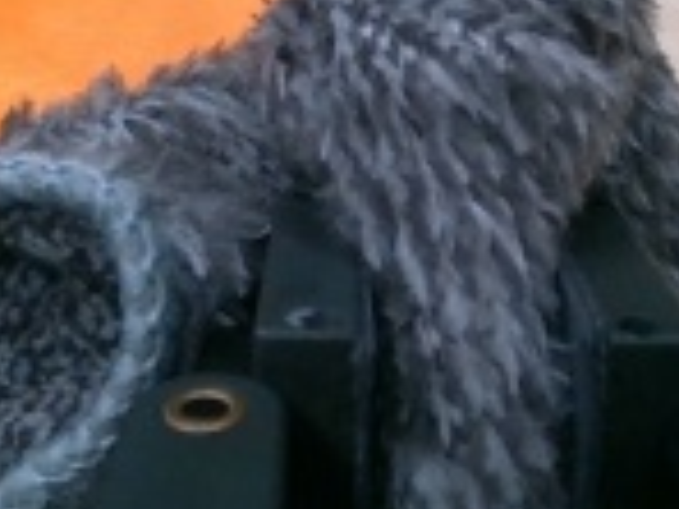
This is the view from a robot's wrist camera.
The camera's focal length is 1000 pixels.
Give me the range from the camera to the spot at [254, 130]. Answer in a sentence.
It's 9.0 cm away.

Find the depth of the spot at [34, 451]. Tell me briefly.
8.9 cm.

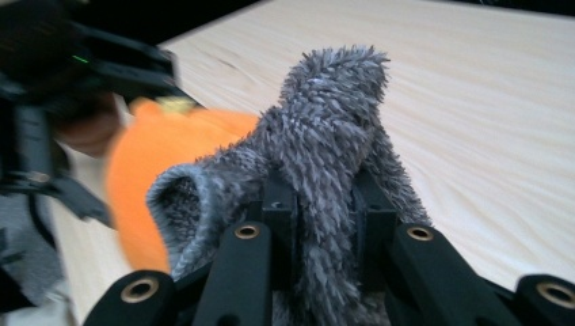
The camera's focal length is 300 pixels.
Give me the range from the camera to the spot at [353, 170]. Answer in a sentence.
It's 8.4 cm away.

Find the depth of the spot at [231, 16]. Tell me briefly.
59.6 cm.

